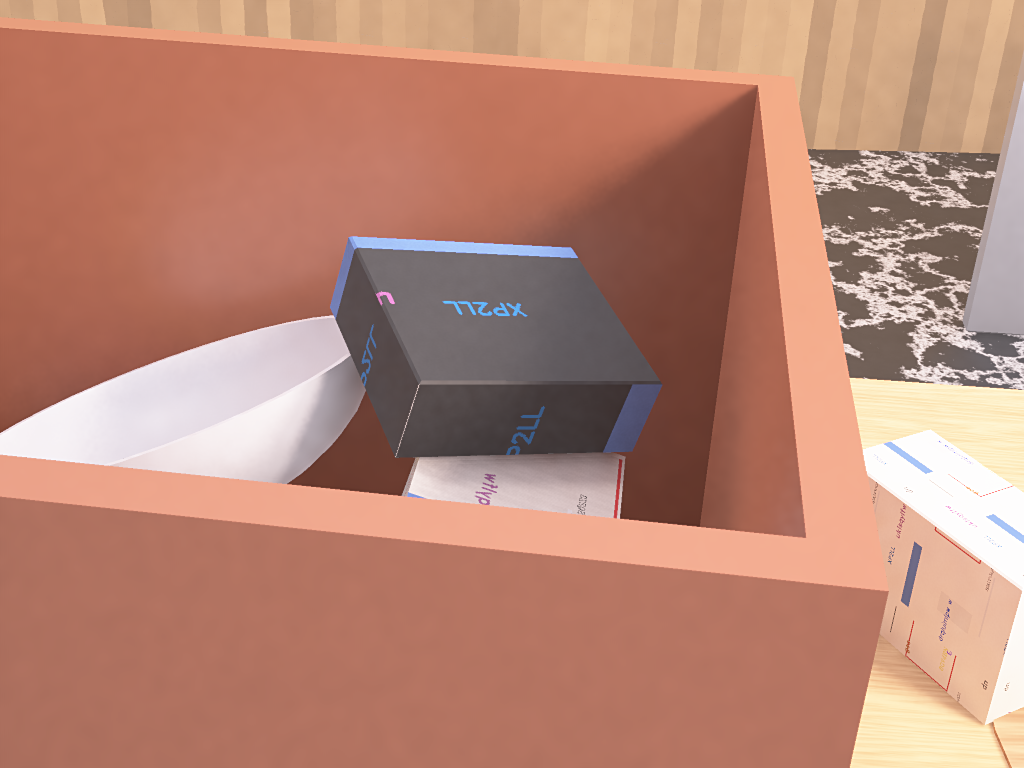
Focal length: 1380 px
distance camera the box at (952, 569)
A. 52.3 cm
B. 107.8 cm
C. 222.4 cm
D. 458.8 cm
A
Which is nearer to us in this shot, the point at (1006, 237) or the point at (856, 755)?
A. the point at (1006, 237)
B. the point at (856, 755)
B
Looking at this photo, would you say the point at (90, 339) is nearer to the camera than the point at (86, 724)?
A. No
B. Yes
A
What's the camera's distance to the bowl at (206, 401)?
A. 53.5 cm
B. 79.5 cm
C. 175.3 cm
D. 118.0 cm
A
